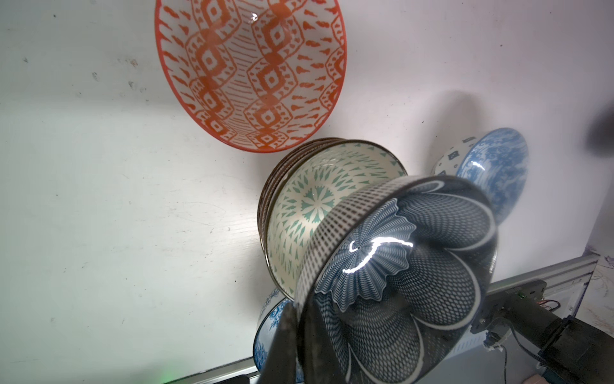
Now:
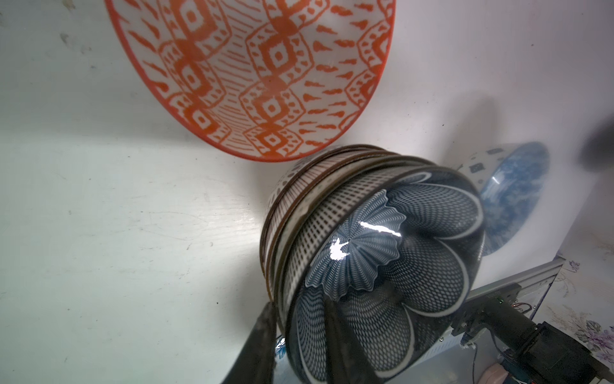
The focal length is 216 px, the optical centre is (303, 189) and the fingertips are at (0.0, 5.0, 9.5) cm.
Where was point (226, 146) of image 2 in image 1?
[232, 143]
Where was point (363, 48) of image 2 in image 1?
[329, 68]
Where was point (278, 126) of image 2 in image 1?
[272, 130]
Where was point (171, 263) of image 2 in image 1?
[198, 244]
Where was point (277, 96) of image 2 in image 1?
[272, 108]
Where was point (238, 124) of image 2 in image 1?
[243, 130]
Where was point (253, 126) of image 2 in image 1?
[253, 131]
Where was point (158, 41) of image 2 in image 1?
[189, 79]
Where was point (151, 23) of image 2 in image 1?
[184, 69]
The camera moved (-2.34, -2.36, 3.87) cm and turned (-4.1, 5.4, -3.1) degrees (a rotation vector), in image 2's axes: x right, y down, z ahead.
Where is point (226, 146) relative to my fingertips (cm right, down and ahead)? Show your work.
In image 1: (232, 143)
Lens distortion: small
With the camera's turn undone = (232, 143) rotated by (4.1, -5.4, 3.1) degrees = (210, 120)
Parallax in y = 120 - 146 = -26 px
Pixels from centre = 120 - 189 = -69 px
Depth = (focal length · move down - pixels from centre · move ahead) / parallax = (216 · (-2.36) - (-69) · 3.87) / (-26) = (-509.76 - (-267.03)) / (-26) = -242.73 / (-26) = 9.3 cm
Right of the camera ≈ -3.3 cm
Down from the camera ≈ -1.7 cm
From the fingertips = (right, down, depth) - fingertips = (-3.3, -1.7, 9.3) - (0.0, 5.0, 9.5) = (-3.3, -6.7, -0.2) cm
If I closed now, would that point be between the fingertips? no
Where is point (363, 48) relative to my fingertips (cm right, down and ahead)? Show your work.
In image 1: (329, 68)
Lens distortion: small
With the camera's turn undone = (329, 68) rotated by (4.1, -5.4, 3.1) degrees = (316, 49)
Parallax in x = 316 - 363 = -47 px
Pixels from centre = 316 - 303 = 13 px
Depth = (focal length · move right - pixels from centre · move ahead) / parallax = (216 · (-2.34) - 13 · 3.87) / (-47) = (-505.44 - 50.31) / (-47) = -555.75 / (-47) = 11.8 cm
Right of the camera ≈ 3.3 cm
Down from the camera ≈ -7.2 cm
From the fingertips = (right, down, depth) - fingertips = (3.3, -7.2, 11.8) - (0.0, 5.0, 9.5) = (3.3, -12.2, 2.3) cm
If I closed now, would that point be between the fingertips? no
